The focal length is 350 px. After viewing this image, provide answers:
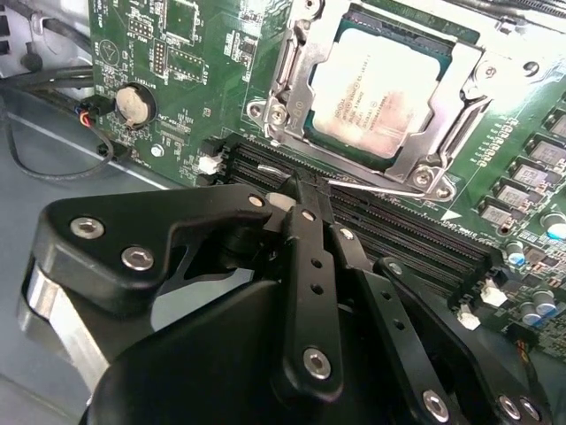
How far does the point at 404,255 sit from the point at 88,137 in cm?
20.2

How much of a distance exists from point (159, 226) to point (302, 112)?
0.09 metres

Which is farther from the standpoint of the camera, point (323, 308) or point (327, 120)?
point (327, 120)

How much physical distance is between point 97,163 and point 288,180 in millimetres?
128

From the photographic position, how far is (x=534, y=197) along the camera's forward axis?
14.4 centimetres

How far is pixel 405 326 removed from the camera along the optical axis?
0.278 feet

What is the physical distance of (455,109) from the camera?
132mm

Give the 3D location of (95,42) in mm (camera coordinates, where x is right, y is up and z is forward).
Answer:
(-96, 87, 179)

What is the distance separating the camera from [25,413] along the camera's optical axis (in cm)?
11.1

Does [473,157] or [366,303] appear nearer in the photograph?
[366,303]

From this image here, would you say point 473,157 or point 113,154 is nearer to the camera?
point 473,157

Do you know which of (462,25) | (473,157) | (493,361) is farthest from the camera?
(473,157)

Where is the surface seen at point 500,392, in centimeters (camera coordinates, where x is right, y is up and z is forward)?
(5.0, -4.2, 8.0)

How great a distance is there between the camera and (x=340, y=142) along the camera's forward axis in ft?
0.51

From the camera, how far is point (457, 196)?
155 mm

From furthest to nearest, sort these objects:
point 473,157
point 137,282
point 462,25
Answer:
1. point 473,157
2. point 462,25
3. point 137,282

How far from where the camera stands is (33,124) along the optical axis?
0.715 feet

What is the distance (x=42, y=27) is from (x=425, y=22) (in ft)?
0.68

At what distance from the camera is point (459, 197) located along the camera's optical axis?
155 millimetres

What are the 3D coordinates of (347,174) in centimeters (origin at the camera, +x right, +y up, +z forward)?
(3.2, 1.7, 17.1)

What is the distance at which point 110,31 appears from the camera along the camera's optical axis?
17.2 centimetres

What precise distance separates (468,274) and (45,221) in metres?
0.17

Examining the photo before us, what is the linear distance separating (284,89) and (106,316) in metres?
0.12
